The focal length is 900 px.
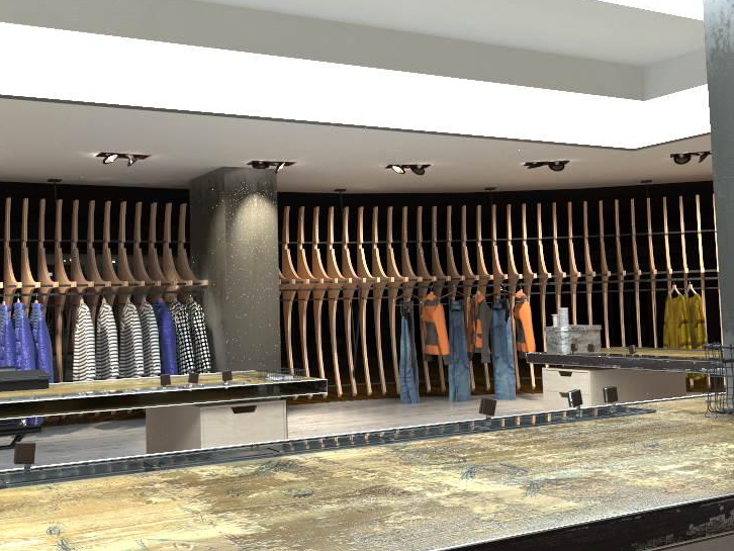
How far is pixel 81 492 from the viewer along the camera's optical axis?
2.34 metres

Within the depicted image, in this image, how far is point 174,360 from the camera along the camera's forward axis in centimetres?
964

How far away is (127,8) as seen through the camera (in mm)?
4266

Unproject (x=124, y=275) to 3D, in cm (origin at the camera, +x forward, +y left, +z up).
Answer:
(1033, 281, 0)

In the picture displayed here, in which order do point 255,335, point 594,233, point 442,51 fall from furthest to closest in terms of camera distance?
point 594,233 → point 255,335 → point 442,51

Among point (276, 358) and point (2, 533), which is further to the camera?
point (276, 358)

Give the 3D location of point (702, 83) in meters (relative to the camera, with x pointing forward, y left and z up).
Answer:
(5.65, -2.11, 1.21)

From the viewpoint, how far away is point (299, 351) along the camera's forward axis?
19113 mm

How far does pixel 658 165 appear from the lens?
10675 mm

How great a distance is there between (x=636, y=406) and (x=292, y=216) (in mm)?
13036

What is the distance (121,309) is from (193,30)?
6.54 m

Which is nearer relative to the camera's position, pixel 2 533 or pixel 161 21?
pixel 2 533

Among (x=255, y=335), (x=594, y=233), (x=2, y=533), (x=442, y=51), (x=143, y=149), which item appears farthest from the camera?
(x=594, y=233)

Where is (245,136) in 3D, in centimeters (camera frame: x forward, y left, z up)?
(810, 111, 126)

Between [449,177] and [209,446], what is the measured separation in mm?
6442

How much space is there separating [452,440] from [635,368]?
4273 mm

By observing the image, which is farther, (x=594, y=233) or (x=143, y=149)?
(x=594, y=233)

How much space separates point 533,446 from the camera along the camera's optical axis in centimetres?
291

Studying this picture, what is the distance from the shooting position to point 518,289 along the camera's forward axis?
85.5 ft

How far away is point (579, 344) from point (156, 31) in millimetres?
4945

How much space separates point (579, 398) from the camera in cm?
370

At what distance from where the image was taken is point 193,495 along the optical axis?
2270 mm

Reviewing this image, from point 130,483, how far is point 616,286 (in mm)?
21518
